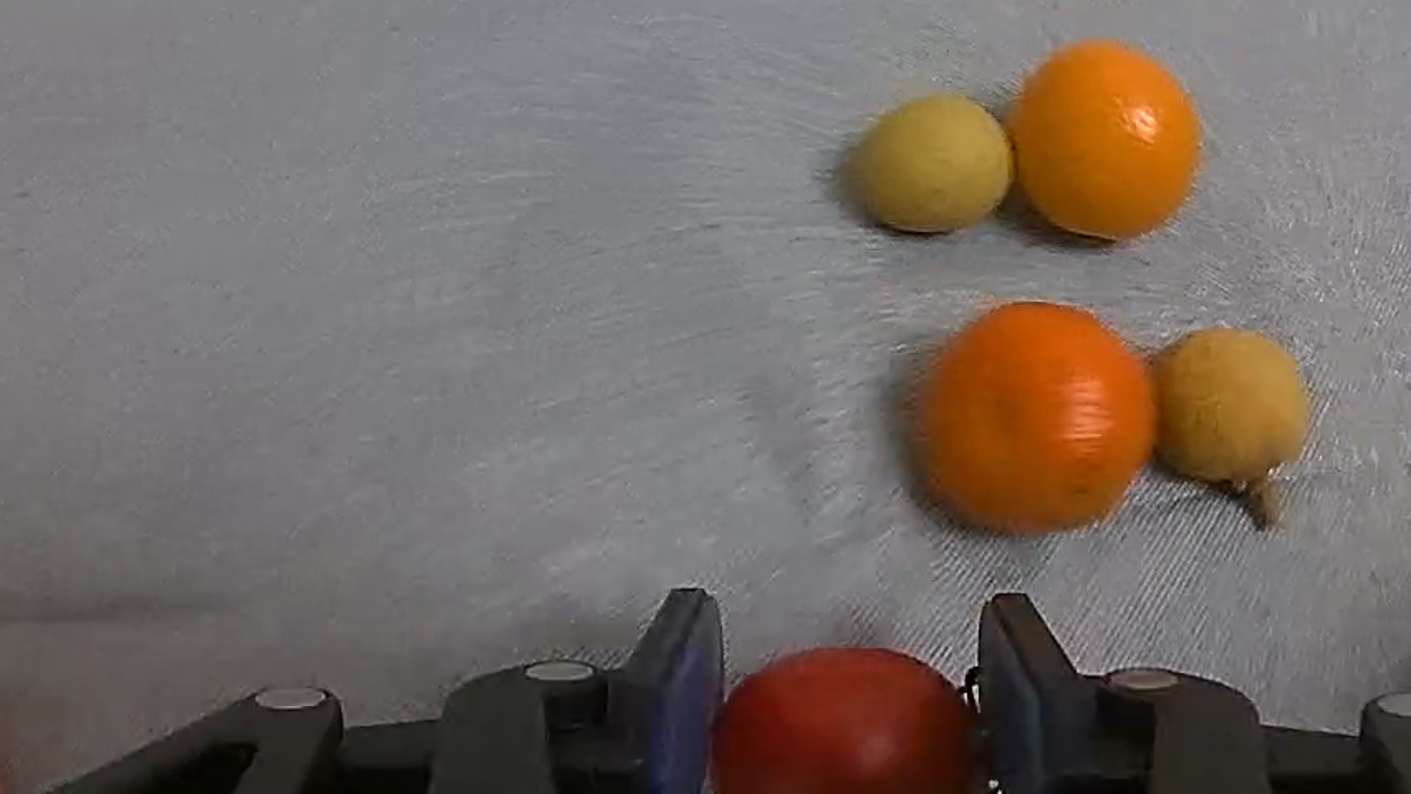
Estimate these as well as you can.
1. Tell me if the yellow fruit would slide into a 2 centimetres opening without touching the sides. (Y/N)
N
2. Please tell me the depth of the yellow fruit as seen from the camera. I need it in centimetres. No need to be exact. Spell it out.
Twenty-three centimetres
